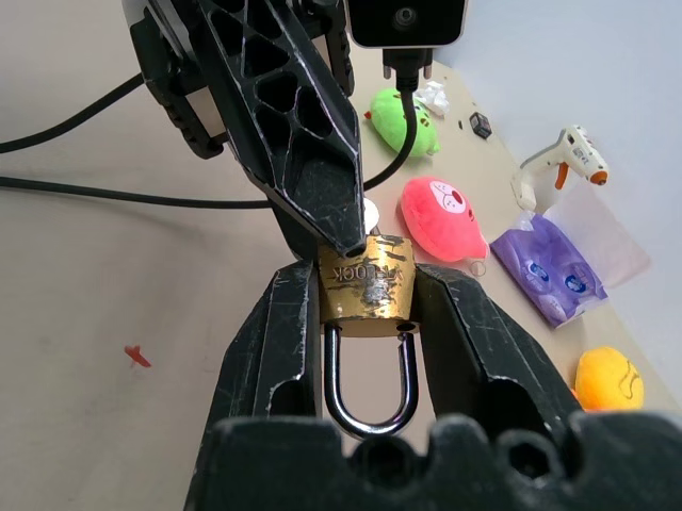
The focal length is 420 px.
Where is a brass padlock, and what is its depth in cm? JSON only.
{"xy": [368, 287], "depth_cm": 9.5}
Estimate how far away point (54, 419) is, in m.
0.186
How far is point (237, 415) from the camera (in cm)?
6.3
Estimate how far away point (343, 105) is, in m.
0.098
